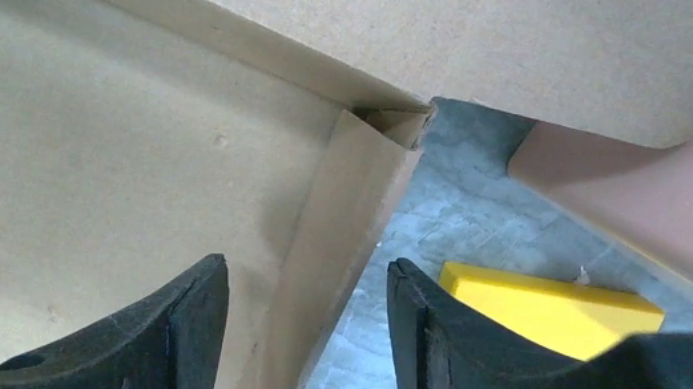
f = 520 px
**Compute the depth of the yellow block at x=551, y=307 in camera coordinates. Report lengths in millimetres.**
187 mm.

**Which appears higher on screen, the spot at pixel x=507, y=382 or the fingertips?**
The fingertips.

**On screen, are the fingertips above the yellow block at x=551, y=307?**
Yes.

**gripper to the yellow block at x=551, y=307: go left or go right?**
Right.

